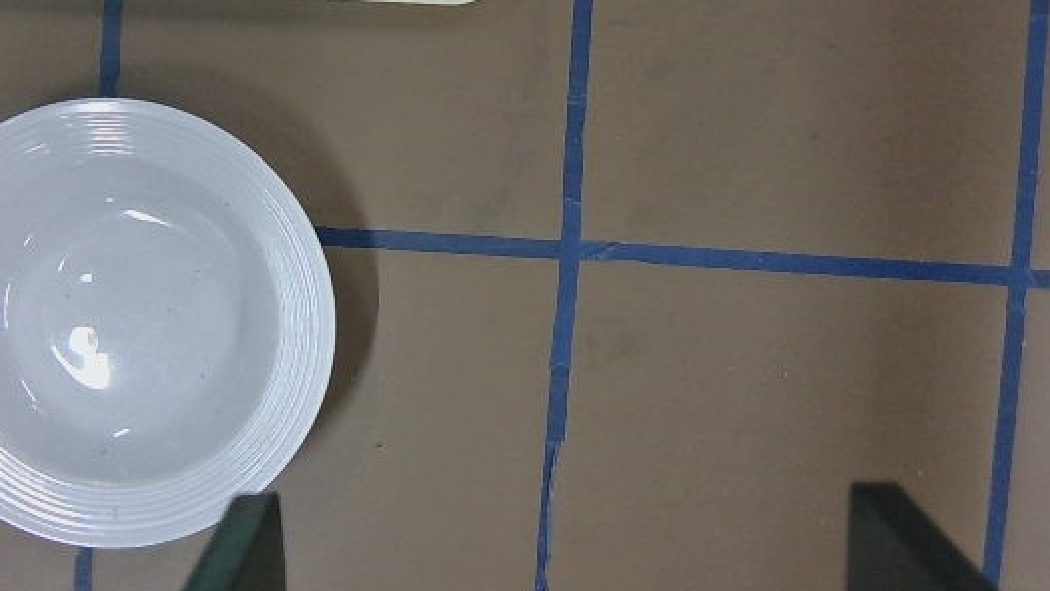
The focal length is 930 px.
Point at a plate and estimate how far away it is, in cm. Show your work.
Position in the image: (112, 308)
Endpoints: (108, 98), (108, 546)
Apparent size = 546 - 98 = 448 px
True size ≈ 22.2 cm
Depth = focal length · true size / apparent size = 930 · 22.2 / 448 = 46.1 cm
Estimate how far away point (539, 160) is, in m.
0.486
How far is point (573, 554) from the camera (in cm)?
49.3
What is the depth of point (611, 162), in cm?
48.6
